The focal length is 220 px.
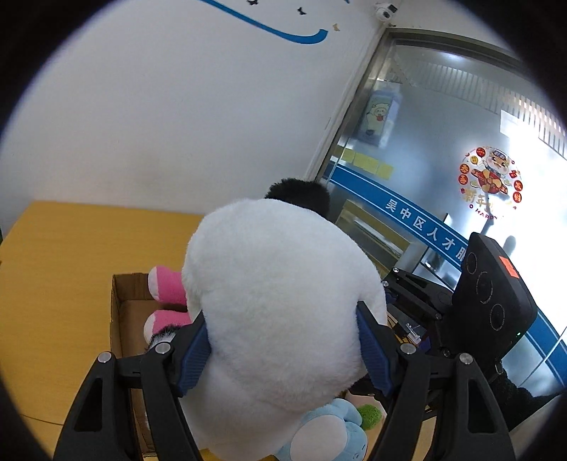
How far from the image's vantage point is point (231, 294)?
92 millimetres

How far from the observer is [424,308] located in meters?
0.155

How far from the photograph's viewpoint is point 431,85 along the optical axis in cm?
64.6

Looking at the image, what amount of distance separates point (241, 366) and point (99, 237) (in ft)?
2.130

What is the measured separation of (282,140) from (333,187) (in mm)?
384

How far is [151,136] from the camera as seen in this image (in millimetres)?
599

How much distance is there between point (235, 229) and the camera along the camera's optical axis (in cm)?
10.5

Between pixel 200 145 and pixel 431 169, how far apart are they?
3.085 ft

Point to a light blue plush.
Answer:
(340, 433)

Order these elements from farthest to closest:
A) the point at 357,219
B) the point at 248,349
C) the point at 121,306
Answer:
the point at 357,219, the point at 121,306, the point at 248,349

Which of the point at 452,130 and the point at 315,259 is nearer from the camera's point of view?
the point at 315,259

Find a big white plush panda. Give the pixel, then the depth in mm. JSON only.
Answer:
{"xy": [280, 301], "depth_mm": 87}

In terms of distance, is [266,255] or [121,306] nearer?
[266,255]

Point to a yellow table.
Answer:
[60, 284]

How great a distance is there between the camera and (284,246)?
0.321 feet

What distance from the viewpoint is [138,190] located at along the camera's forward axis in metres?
0.681

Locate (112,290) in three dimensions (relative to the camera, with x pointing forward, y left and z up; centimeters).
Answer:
(28.9, 30.3, -8.1)

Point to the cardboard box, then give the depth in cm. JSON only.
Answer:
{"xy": [119, 305], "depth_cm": 33.8}

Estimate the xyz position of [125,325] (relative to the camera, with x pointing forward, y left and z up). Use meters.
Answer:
(0.314, 0.306, -0.156)

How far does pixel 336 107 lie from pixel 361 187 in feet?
1.446

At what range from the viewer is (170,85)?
0.525m
